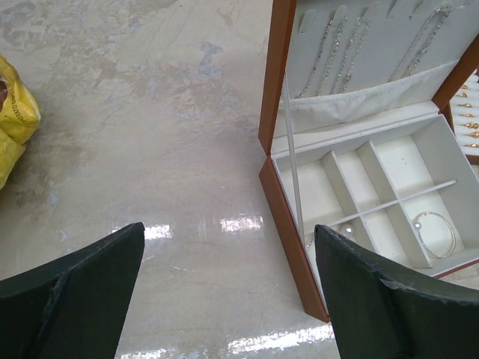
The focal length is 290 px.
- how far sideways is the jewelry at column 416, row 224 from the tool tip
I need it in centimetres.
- About 22.4 centimetres to the right.
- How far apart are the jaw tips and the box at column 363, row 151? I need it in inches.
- About 10.9 inches straight-line.
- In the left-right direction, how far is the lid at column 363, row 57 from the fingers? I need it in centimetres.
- That's 11.6 centimetres to the right.
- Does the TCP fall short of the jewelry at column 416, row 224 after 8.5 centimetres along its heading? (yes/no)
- Yes.
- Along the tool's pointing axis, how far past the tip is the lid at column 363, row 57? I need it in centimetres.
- About 17.4 centimetres, forward only.
